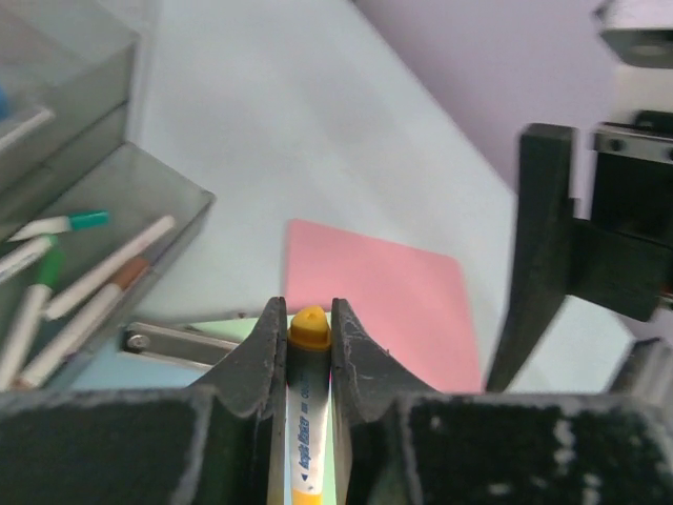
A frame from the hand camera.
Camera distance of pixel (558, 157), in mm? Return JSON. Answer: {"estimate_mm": 182}
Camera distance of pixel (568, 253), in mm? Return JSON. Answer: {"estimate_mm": 219}
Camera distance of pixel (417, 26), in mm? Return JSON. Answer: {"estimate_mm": 712}
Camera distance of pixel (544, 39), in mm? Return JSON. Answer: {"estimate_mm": 602}
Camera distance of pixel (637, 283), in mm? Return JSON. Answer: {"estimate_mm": 209}
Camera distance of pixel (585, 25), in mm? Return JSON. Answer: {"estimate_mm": 566}
